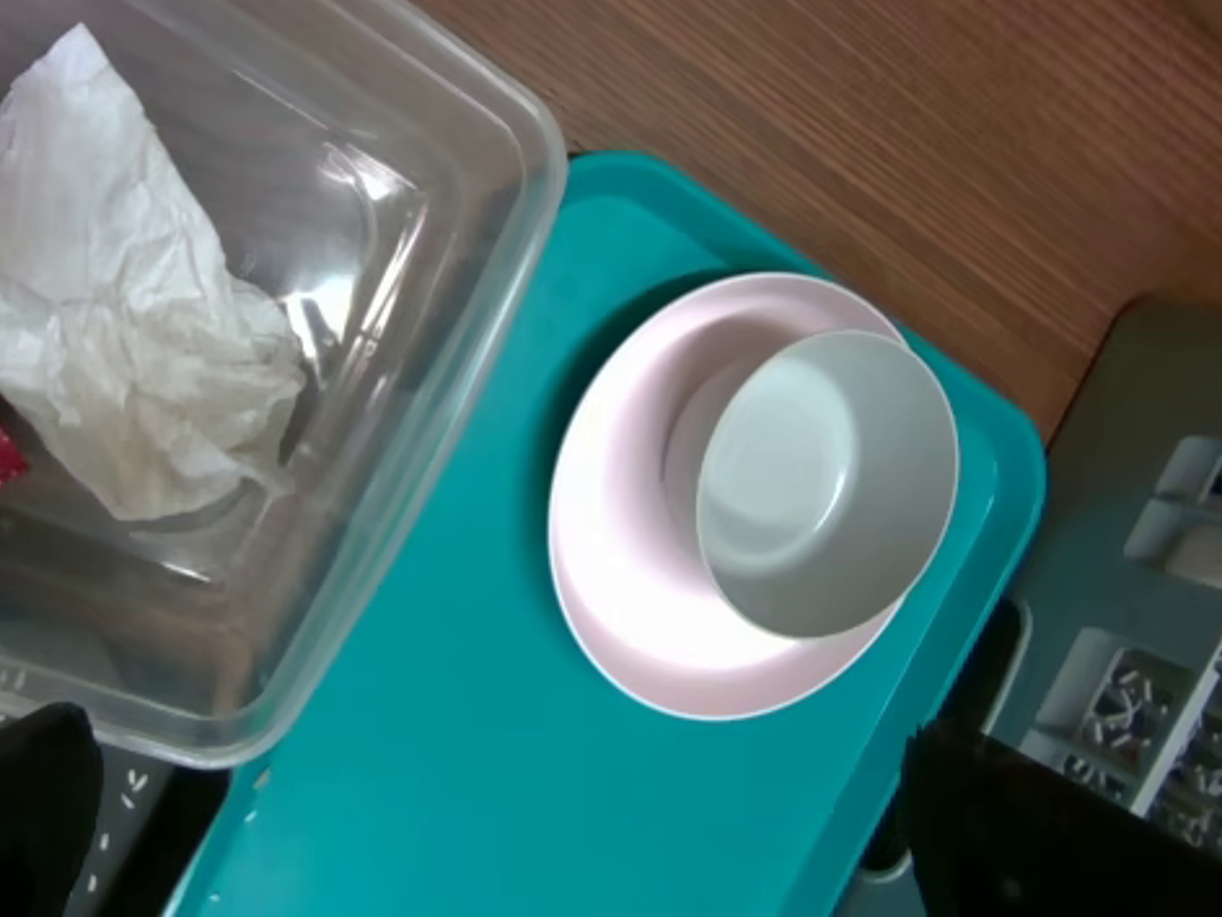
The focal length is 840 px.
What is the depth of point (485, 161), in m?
0.224
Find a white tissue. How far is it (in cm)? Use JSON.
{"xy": [78, 299], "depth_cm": 24.1}
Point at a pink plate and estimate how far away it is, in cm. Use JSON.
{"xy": [666, 641], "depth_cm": 35.9}
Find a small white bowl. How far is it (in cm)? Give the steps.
Position in the image: (827, 475)
Opposite edges: (777, 634), (877, 334)
Apparent size = sqrt((877 - 777)**2 + (634 - 334)**2) = 316 px
Actual size ~ 12.6 cm
Distance from the camera = focal length * actual size / apparent size = 840 * 12.6 / 316 = 33.5 cm
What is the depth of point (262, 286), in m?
0.286
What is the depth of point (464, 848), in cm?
35.4
